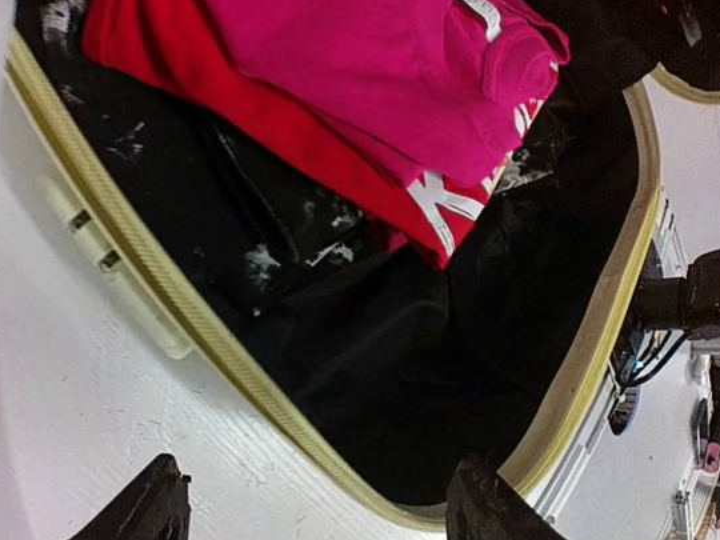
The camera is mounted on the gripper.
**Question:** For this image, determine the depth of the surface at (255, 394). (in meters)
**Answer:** 0.129

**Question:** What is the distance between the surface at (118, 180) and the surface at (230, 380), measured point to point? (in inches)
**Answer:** 4.1

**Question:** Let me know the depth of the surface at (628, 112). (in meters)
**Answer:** 0.342

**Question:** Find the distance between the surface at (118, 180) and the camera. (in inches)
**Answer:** 6.7

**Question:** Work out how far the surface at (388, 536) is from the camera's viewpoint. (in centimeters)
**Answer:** 28.9

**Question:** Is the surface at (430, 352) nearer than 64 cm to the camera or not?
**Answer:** yep

